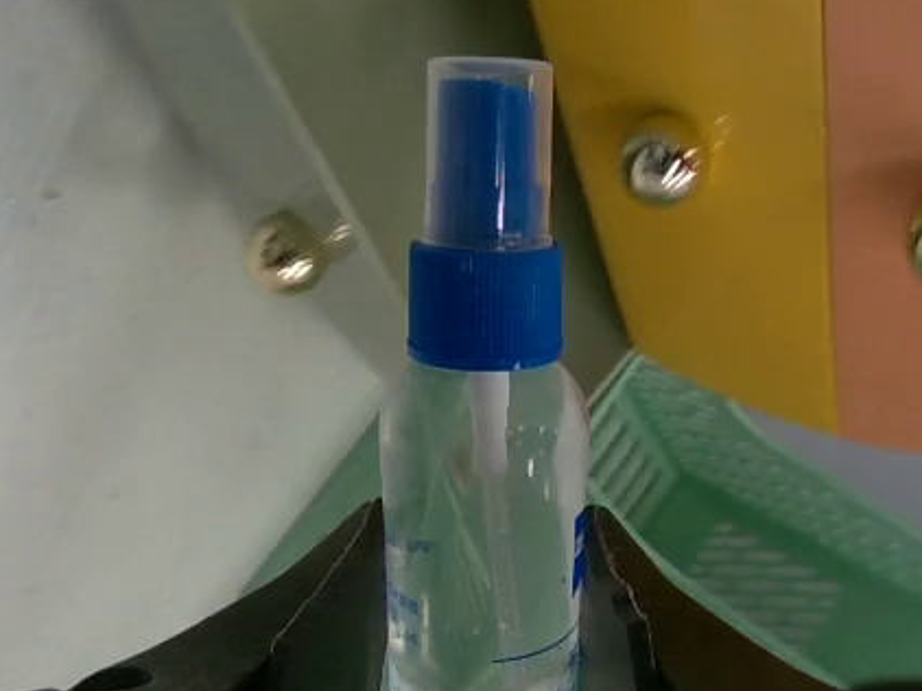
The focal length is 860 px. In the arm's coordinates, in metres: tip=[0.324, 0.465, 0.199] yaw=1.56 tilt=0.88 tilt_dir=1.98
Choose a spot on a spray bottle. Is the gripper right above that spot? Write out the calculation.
Spray bottle: pixel (486, 506)
Spot straight below the gripper: (60, 256)
Gap right in the image ≈ -0.013 m, after correcting for the viewing angle (in raw pixels, the point is right of the landing spot)
Gap up in the image ≈ 0.016 m, after correcting for the viewing angle (in raw pixels, the point is below the landing spot)
Image right, in the arm's axes = (cos(yaw), sin(yaw)) = (cos(1.56), sin(1.56)) = (0.011, 1.000)
Image up, in the arm's axes = (-sin(yaw), cos(yaw)) = (-1.000, 0.011)
Move = gap right × image right + gap up × image up = -0.013 × (0.011, 1.000) + 0.016 × (-1.000, 0.011) = (-0.016, -0.013) m
New position = tip + move = (0.324, 0.465) + (-0.016, -0.013) = (0.308, 0.452) m
Distance to move = √((-0.016)² + (-0.013)²) = 0.021 m
Lined up (within 0.02 m)? 0.021 ≥ 0.02, so no
